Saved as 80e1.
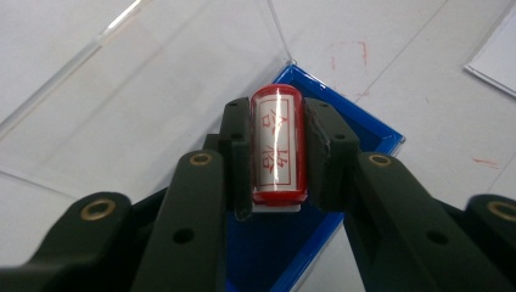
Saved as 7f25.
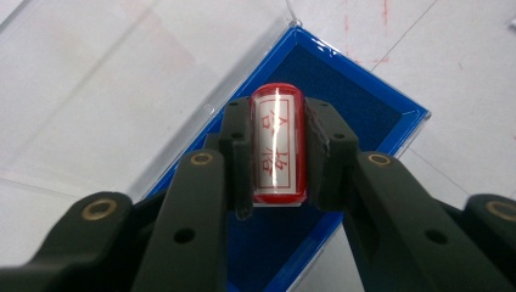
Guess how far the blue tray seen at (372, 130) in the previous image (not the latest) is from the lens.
It's 15.6 centimetres away.
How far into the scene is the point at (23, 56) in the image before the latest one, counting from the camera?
About 21.3 centimetres.
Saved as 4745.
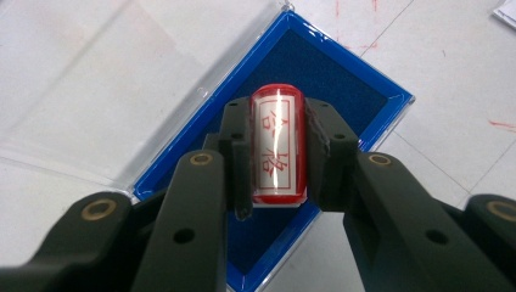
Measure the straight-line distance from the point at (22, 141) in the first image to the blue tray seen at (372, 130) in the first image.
Roughly 24.1 centimetres.
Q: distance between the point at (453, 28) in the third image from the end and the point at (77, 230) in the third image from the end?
They're about 24.2 centimetres apart.
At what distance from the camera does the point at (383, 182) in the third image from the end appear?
Looks like 7.0 centimetres.
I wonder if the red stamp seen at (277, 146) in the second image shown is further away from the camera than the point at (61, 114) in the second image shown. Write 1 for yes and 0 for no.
0
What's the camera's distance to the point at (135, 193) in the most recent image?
13.9 centimetres or so.
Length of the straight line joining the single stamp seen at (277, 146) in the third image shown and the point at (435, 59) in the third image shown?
Roughly 11.8 centimetres in a straight line.
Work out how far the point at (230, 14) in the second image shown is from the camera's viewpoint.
The point at (230, 14) in the second image shown sits about 16.9 centimetres away.
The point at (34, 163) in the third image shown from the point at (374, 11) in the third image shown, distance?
Looks like 23.0 centimetres.
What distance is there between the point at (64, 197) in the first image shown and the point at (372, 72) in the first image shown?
About 22.6 centimetres.
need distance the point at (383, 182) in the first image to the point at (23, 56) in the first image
That's roughly 27.8 centimetres.
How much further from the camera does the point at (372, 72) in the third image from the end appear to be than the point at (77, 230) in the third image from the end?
Looks like 12.8 centimetres.
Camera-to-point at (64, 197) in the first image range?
It's roughly 17.6 centimetres from the lens.
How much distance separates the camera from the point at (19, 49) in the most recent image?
The depth is 17.7 centimetres.
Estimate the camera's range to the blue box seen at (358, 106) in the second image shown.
The camera is 13.4 centimetres from the blue box seen at (358, 106) in the second image shown.
